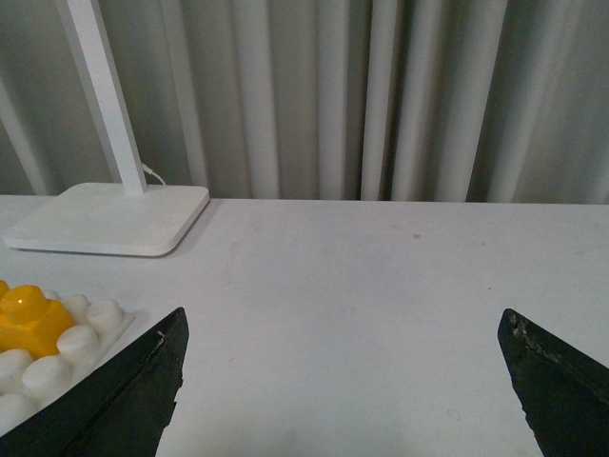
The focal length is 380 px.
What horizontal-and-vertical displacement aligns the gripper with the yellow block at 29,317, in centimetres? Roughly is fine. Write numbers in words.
Twenty centimetres to the left / eleven centimetres down
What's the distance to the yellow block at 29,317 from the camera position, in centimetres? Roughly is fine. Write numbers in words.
Twenty-six centimetres
